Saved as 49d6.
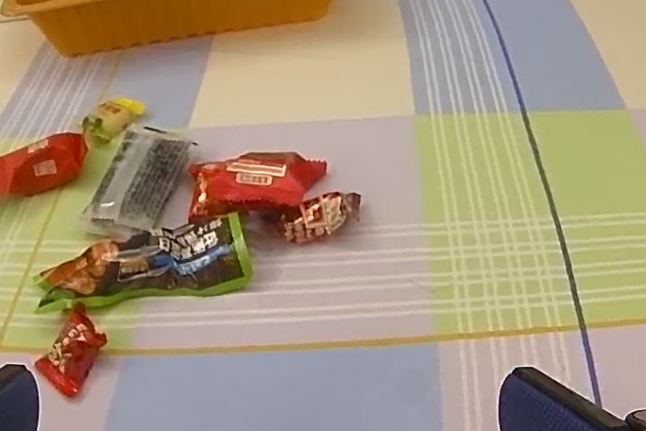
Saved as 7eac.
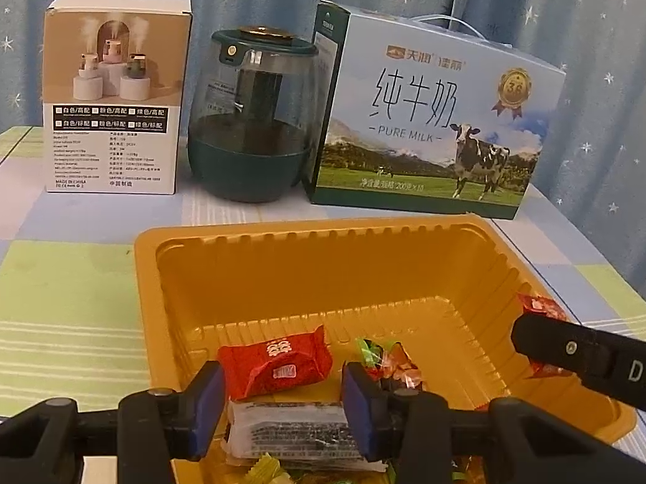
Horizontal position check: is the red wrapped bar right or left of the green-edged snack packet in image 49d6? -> right
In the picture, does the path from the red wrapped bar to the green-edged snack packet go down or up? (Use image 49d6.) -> down
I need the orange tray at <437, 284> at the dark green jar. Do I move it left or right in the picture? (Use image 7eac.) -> left
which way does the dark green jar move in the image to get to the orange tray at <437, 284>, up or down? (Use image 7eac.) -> down
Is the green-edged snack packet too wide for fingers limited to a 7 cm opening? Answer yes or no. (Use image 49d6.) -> no
